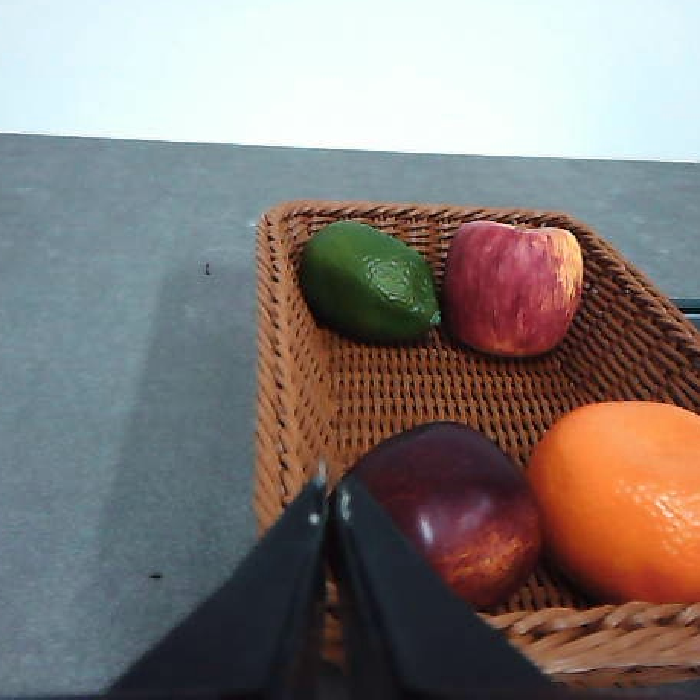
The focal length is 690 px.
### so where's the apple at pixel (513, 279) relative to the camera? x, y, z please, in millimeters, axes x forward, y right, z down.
(337, 85, -26)

